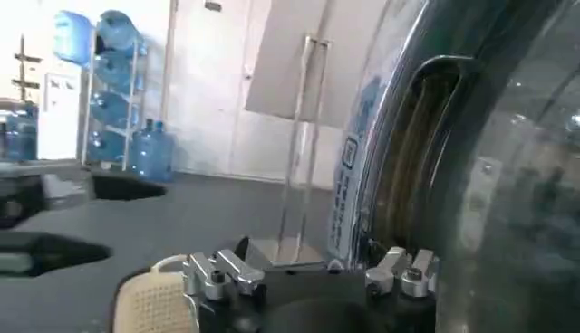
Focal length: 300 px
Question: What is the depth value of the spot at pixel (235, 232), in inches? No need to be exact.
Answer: approximately 68 in

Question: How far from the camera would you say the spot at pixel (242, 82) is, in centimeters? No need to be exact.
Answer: approximately 334 cm

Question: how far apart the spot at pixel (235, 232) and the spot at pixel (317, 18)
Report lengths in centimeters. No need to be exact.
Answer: approximately 122 cm

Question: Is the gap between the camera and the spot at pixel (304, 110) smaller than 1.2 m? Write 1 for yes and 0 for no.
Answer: 0

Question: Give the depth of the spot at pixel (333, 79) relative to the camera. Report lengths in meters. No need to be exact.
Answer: approximately 1.61 m

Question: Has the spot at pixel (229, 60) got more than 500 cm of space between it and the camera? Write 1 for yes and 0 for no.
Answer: 0

